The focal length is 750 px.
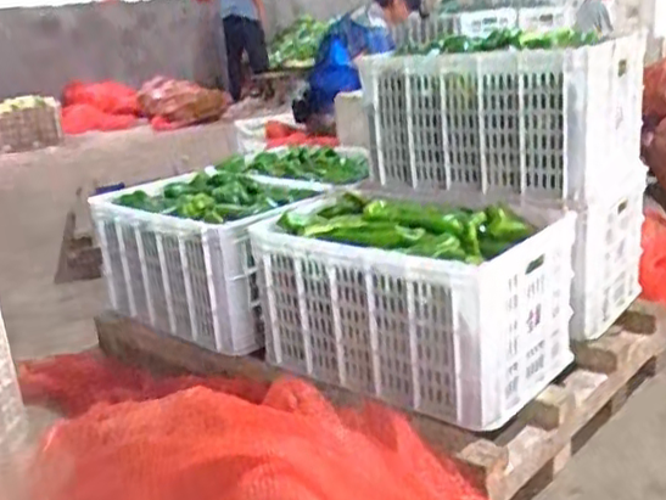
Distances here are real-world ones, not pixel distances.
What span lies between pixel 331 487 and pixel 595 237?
0.804 meters

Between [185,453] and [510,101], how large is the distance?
0.929 m

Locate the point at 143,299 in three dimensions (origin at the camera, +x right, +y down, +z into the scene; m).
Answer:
(-0.449, 0.118, 1.749)

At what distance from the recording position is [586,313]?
1.449 m

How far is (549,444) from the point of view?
127.9 centimetres

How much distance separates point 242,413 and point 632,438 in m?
0.762

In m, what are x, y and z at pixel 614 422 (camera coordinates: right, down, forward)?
(0.526, 0.324, 1.426)

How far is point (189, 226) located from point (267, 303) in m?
0.228

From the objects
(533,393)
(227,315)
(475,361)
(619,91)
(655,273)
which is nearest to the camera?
(475,361)

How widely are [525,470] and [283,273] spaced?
1.775 ft

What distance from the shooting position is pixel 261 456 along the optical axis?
0.900 metres

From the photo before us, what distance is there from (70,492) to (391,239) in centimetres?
70.2

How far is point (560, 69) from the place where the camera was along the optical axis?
137.7cm

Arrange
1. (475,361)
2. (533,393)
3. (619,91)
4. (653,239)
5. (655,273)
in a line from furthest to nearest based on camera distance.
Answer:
(653,239) → (655,273) → (619,91) → (533,393) → (475,361)

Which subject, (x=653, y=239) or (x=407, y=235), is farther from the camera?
(x=653, y=239)

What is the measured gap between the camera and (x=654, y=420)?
1.422m

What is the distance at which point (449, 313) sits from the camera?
1.194 m

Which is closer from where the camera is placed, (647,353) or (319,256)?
(319,256)

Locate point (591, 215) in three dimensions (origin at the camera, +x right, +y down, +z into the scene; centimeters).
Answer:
(48.2, -6.4, 141.8)

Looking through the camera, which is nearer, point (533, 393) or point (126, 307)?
point (533, 393)

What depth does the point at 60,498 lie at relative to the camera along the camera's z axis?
3.216 feet

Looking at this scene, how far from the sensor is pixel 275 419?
1.002m

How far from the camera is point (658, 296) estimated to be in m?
1.809
